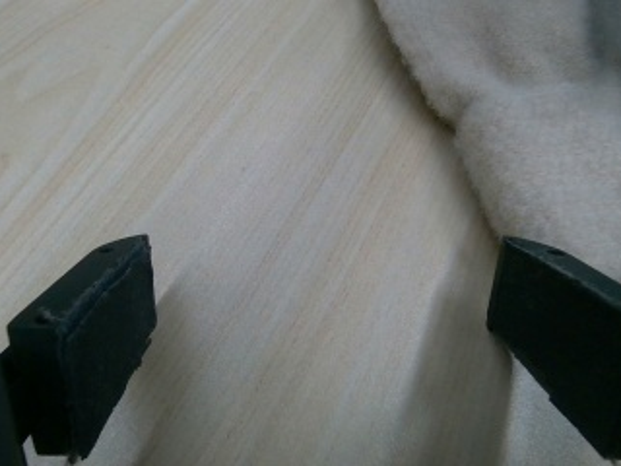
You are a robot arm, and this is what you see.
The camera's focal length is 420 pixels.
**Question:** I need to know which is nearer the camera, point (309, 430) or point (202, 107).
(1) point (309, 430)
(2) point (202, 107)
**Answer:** (1)

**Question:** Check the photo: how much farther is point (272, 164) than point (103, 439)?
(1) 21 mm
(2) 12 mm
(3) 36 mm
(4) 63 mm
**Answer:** (3)

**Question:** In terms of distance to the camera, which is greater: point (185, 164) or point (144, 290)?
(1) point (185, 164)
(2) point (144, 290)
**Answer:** (1)

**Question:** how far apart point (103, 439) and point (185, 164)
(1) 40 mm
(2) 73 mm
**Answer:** (2)

